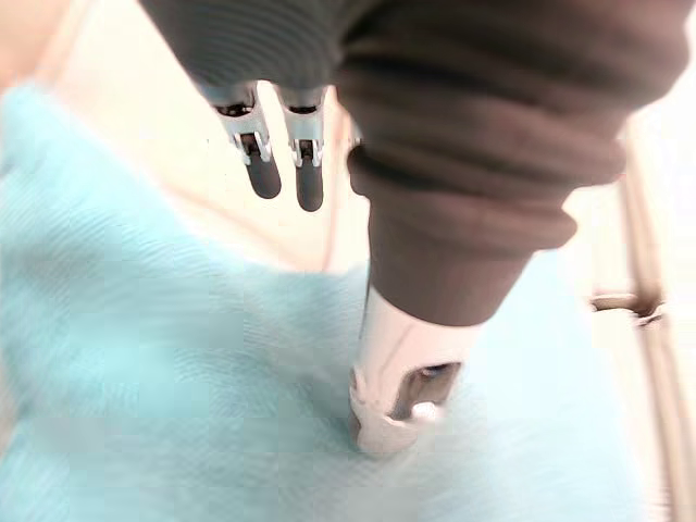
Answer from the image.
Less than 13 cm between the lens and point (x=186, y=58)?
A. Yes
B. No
A. Yes
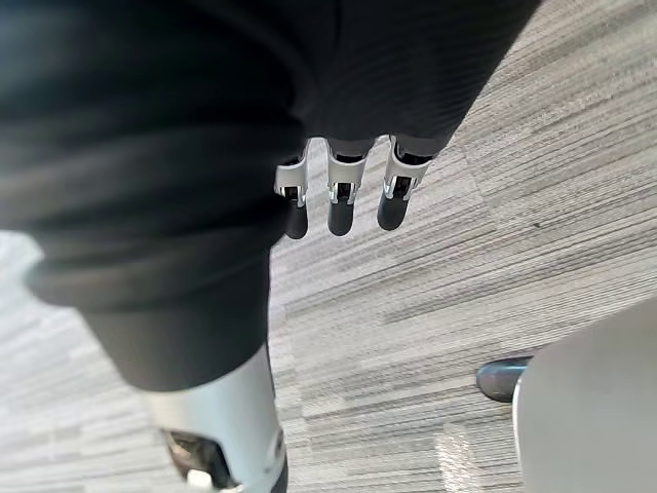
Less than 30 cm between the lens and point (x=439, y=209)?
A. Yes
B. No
B. No
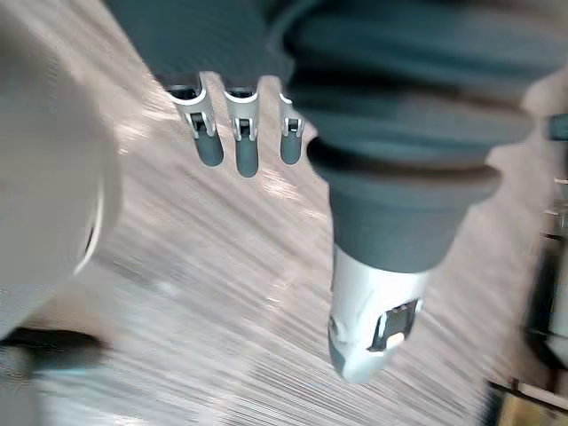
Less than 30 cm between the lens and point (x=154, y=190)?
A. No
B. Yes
A. No
